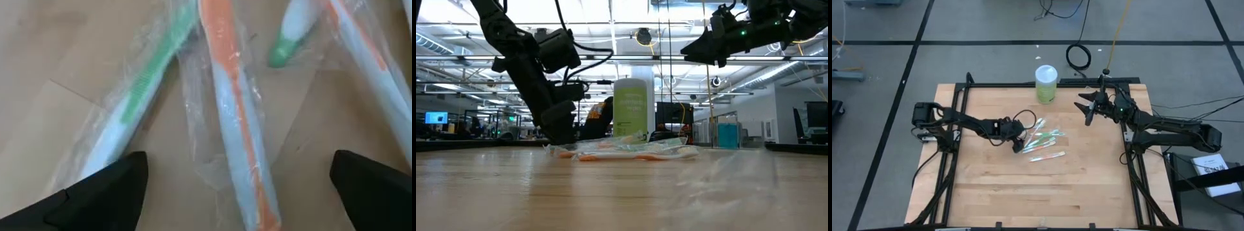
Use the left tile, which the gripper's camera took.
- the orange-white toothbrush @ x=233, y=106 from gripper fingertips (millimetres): 21
